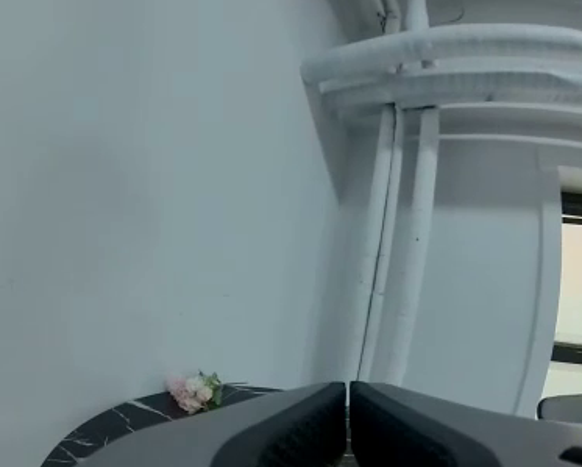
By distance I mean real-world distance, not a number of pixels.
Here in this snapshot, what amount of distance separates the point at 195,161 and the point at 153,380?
636 mm

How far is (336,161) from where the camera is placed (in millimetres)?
1341

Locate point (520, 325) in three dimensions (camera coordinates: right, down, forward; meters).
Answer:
(0.984, 0.379, 0.671)

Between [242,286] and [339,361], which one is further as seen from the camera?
[339,361]

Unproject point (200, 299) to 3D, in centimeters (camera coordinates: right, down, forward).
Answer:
(-28.6, 19.5, 72.0)

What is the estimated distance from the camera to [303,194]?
1115 millimetres

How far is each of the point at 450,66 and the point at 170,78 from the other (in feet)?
3.55

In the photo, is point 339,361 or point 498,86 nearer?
point 498,86

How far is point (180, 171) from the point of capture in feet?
2.20

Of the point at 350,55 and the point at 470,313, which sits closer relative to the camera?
the point at 470,313

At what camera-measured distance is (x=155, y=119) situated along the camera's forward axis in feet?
1.97

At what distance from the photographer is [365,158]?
4.507 feet

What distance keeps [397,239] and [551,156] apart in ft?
3.13

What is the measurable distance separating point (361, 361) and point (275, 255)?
57.7 centimetres

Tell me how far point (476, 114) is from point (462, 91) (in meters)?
0.31

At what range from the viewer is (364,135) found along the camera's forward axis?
1.42m

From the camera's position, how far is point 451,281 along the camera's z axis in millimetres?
913

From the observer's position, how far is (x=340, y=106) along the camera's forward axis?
1213 mm

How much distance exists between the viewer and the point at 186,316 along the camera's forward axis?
680mm

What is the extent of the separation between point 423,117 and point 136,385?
1.50 m

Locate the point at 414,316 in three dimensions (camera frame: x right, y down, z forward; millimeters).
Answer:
(476, 321, 800)
